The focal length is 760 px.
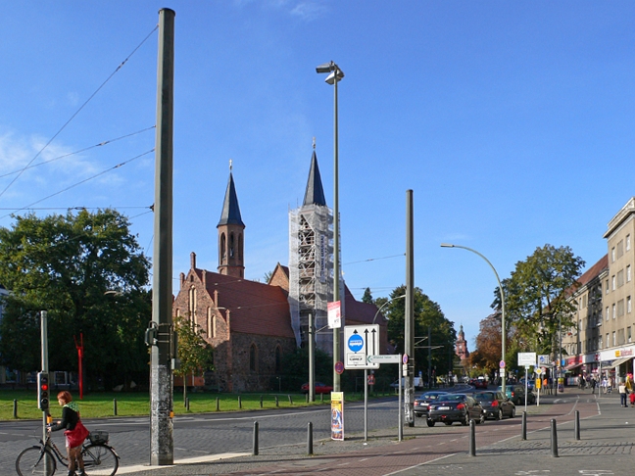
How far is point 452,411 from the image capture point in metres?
28.8

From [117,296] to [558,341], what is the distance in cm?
4468

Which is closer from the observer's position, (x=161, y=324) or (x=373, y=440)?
(x=161, y=324)

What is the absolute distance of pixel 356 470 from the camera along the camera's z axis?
46.5 ft

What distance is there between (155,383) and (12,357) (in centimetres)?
4871

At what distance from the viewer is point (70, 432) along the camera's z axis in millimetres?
12518

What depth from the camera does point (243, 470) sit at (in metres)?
14.4

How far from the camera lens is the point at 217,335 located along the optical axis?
261 feet

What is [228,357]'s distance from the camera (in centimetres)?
7788

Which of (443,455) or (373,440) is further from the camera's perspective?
(373,440)

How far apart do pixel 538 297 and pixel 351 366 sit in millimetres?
55015

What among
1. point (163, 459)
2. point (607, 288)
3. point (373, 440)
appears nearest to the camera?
point (163, 459)

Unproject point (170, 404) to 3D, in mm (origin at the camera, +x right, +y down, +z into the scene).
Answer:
(-2914, 3282, 15066)

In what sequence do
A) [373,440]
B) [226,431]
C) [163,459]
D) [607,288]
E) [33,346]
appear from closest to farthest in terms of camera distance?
[163,459], [373,440], [226,431], [33,346], [607,288]

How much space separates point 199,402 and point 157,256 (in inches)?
1393

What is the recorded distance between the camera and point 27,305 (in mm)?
57596

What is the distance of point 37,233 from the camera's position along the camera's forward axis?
192 feet

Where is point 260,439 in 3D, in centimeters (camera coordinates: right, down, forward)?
(-172, 604, 2289)

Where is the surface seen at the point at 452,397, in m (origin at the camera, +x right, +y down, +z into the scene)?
(5.31, 6.28, 30.13)

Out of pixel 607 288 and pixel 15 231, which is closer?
pixel 15 231

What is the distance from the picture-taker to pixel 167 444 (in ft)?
48.9

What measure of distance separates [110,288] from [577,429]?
48.4 meters

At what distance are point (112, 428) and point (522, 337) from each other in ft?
186
